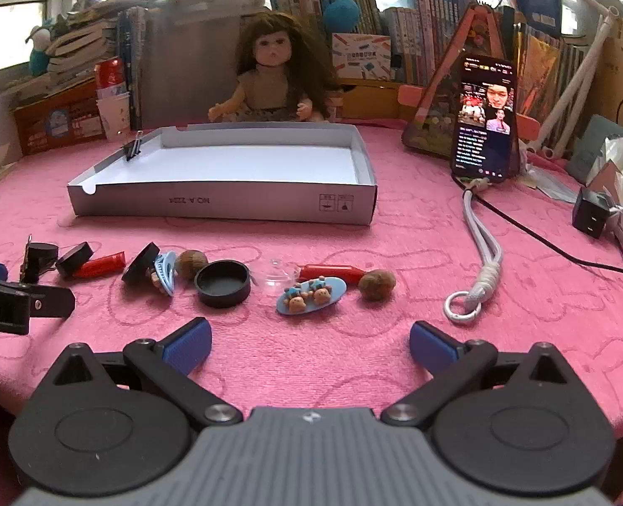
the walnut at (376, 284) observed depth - 6.9 inches
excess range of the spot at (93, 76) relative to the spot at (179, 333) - 14.1 inches
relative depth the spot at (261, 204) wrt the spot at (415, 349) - 4.2 inches
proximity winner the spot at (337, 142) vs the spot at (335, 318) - the spot at (335, 318)
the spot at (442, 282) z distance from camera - 7.7 inches
